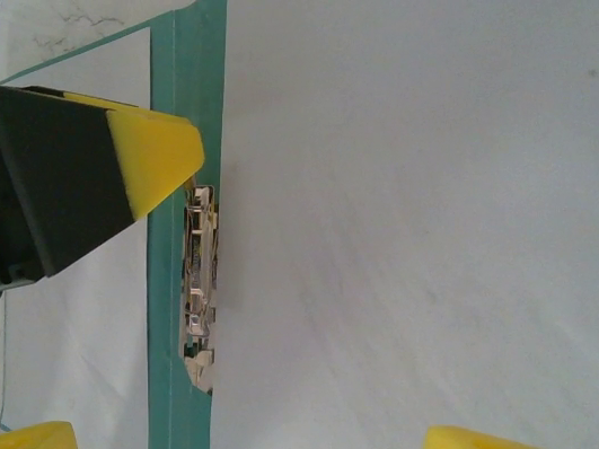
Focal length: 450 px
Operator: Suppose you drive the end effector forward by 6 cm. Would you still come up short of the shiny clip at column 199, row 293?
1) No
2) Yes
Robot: 2)
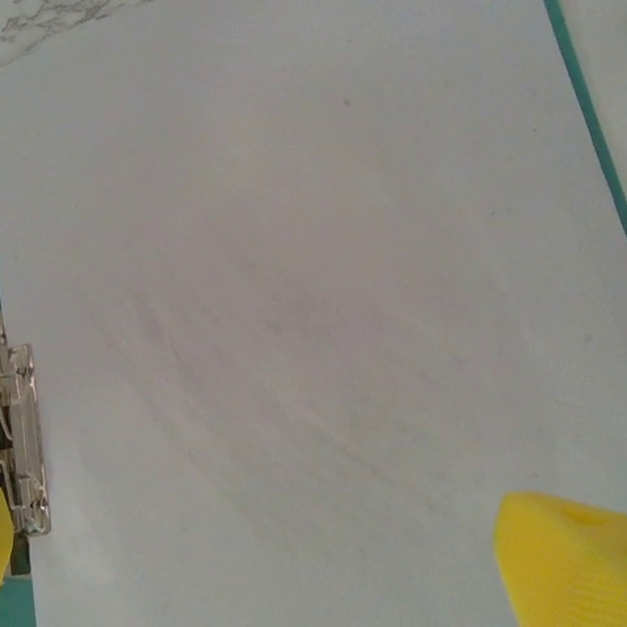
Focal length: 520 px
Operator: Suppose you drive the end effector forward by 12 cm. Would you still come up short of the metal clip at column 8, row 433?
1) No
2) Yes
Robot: 1)
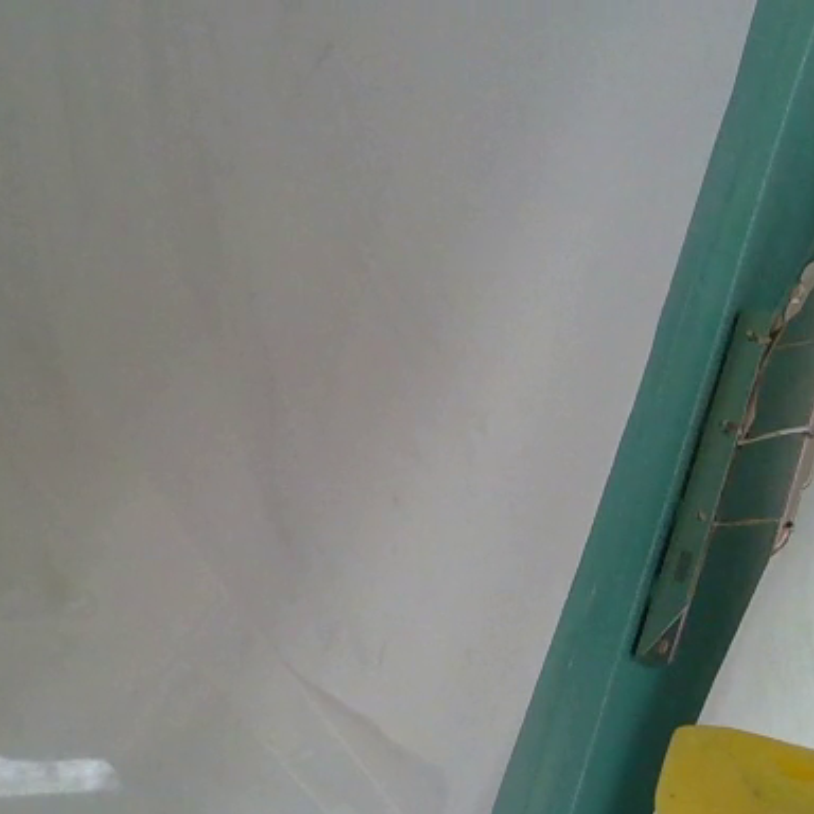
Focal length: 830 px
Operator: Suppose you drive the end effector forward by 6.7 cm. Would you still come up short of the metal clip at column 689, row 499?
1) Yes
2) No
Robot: 1)
